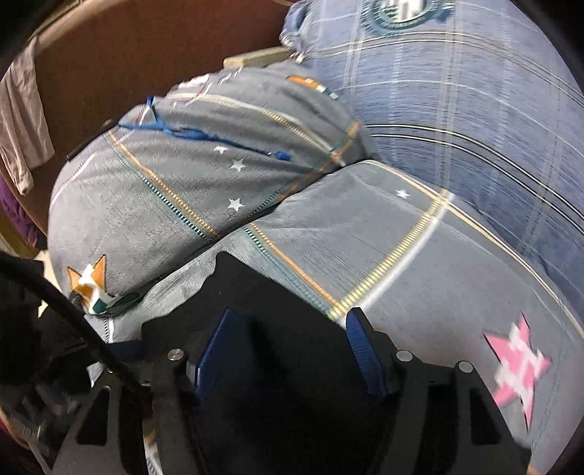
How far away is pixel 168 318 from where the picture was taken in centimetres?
17.2

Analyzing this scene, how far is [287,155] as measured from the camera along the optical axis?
0.852ft

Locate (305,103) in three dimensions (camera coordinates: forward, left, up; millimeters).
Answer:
(276, -24, 216)

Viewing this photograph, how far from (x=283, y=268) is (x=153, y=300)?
13.7 cm

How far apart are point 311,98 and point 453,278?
296 millimetres

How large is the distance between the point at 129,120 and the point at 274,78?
233mm

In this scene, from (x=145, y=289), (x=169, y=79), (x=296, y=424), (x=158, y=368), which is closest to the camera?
(x=158, y=368)

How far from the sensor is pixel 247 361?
134 mm

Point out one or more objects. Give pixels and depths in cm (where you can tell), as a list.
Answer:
- folded pants [256,292]: 16.6 cm
- brown headboard [146,55]

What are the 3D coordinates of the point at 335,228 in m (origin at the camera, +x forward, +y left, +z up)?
(0.224, -0.047, 0.023)

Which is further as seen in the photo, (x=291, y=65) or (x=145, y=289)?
(x=291, y=65)

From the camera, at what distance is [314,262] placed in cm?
20.0

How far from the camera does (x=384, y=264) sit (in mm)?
185

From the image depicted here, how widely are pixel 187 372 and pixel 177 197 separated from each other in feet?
0.635

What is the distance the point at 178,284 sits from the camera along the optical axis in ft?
0.665

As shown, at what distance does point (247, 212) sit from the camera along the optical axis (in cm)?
24.3

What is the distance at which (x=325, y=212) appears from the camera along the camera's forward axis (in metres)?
0.242

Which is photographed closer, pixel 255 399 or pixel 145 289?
pixel 255 399
